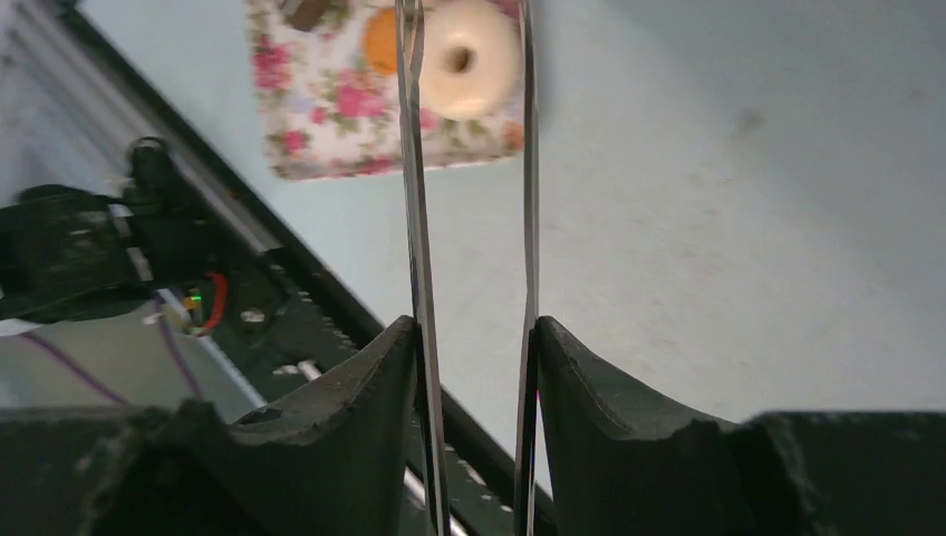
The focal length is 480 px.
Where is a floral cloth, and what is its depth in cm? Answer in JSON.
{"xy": [326, 99], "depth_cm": 35.4}
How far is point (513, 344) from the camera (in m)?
0.339
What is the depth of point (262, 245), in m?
0.408
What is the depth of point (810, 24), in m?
0.242
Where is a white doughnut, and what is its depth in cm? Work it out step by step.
Pixel: (471, 67)
Opposite edges: (423, 60), (521, 60)
Size in pixels = 521 − 423 = 98 px
Physical size ≈ 5.9 cm
Distance from the camera = focal length × physical size / size in pixels = 480 × 5.9 / 98 = 28.9 cm
